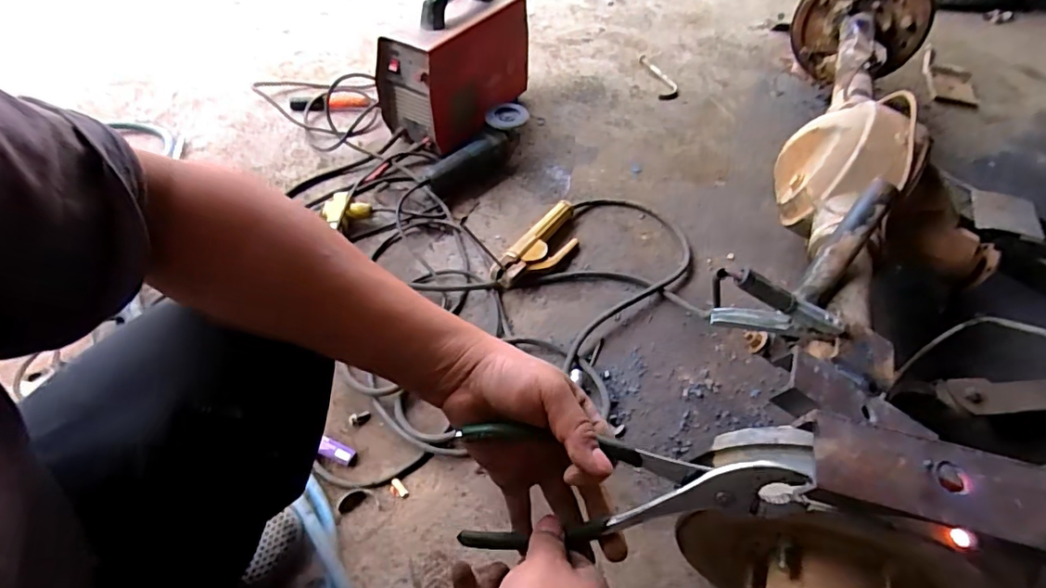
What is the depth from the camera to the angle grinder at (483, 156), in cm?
117.4
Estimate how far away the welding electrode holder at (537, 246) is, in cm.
102.9
